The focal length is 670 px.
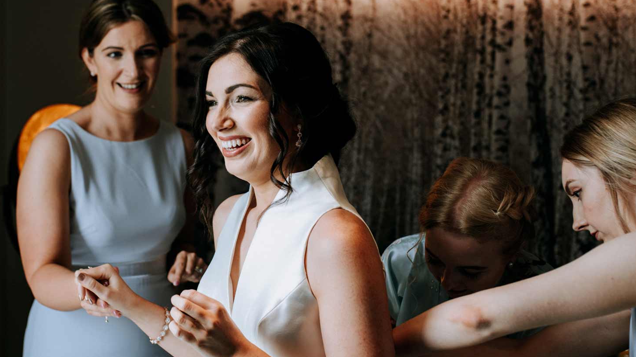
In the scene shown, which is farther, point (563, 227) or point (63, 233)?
point (563, 227)

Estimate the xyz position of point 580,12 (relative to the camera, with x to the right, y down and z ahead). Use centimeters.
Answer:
(143, -91, 360)

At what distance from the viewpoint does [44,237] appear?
190cm

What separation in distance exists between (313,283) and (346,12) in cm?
271

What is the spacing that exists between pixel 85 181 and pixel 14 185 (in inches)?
29.7

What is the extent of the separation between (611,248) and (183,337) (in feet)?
2.44

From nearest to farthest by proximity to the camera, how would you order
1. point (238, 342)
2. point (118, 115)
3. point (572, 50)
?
1. point (238, 342)
2. point (118, 115)
3. point (572, 50)

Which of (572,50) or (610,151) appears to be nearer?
(610,151)

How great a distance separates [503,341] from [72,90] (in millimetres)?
2785

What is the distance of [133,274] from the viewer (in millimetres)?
2091

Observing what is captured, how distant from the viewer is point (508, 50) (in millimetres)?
3650

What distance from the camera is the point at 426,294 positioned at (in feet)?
5.91

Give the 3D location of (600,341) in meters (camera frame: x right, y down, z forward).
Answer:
(0.65, 0.38, 1.52)

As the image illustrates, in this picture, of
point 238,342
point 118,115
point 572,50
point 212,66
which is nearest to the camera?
point 238,342

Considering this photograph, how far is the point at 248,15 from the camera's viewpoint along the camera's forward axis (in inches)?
145

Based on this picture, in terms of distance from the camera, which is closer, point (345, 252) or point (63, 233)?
point (345, 252)

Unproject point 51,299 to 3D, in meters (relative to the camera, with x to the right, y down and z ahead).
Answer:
(-0.72, 0.33, 1.85)

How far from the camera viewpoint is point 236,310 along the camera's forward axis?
51.8 inches

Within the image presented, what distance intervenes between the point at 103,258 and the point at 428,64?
2.22 meters

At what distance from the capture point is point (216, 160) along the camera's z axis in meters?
3.72

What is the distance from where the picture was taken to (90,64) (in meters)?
2.09

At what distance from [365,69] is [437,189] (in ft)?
6.56

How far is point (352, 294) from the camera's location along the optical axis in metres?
1.12
